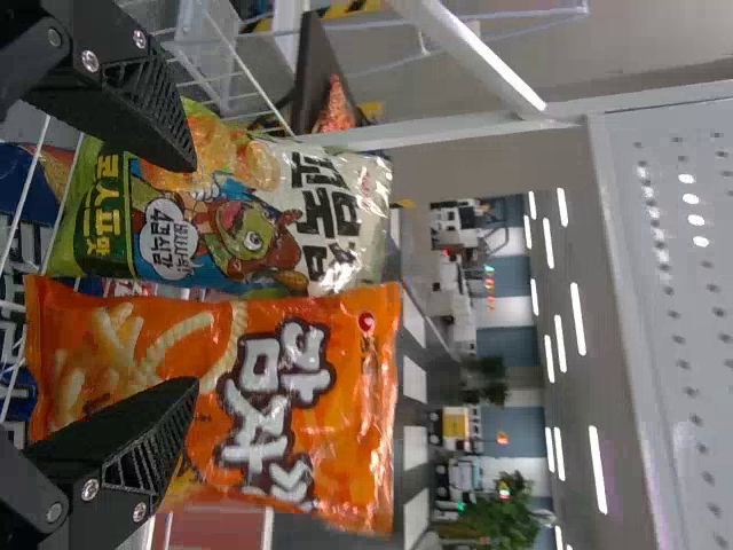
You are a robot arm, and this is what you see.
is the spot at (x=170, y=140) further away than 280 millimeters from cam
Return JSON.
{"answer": false}

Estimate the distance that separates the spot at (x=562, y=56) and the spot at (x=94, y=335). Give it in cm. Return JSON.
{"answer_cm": 185.0}

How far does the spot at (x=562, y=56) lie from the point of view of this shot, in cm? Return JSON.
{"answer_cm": 165.8}

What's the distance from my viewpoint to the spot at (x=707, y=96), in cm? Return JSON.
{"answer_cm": 32.1}

